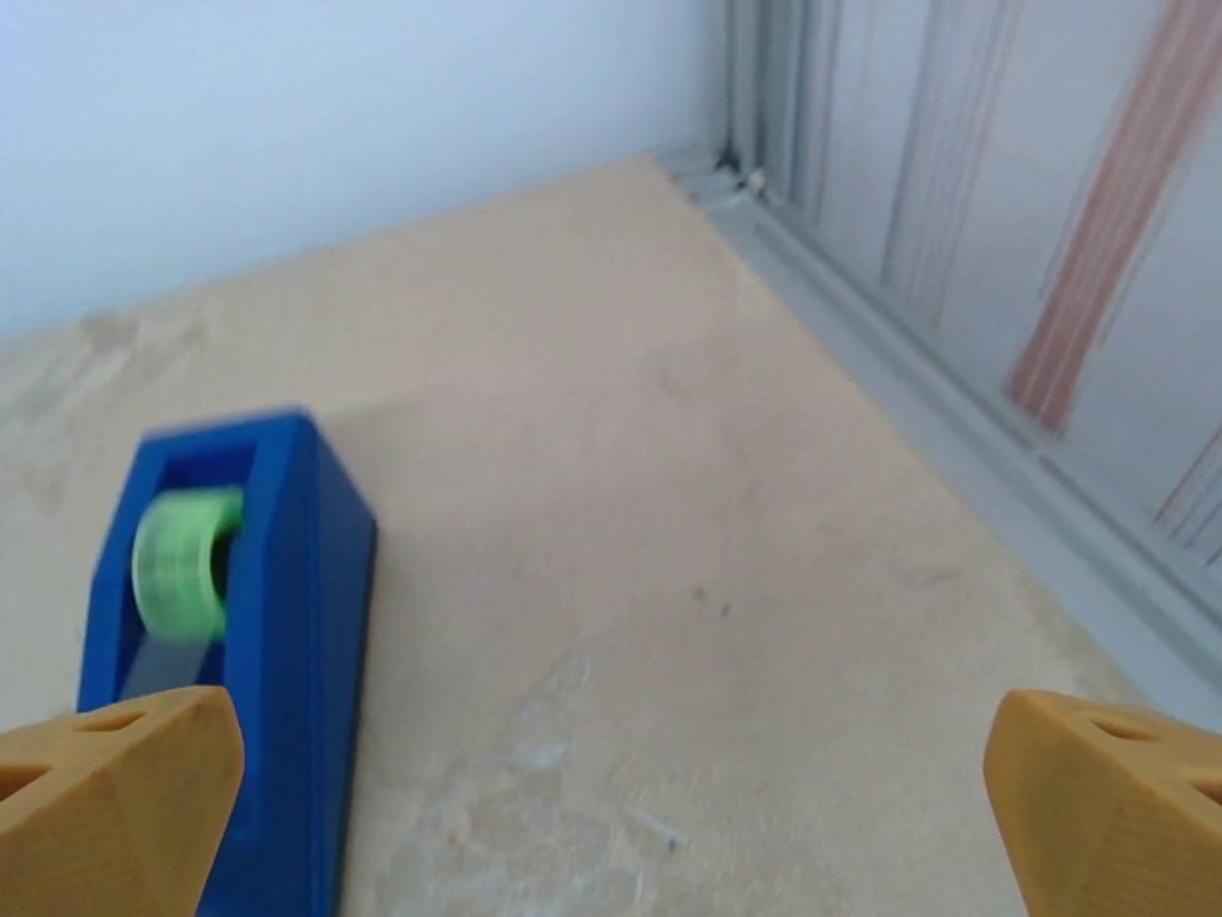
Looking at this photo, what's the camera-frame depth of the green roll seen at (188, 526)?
Around 20.4 cm
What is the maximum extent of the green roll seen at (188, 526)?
Around 4.2 cm
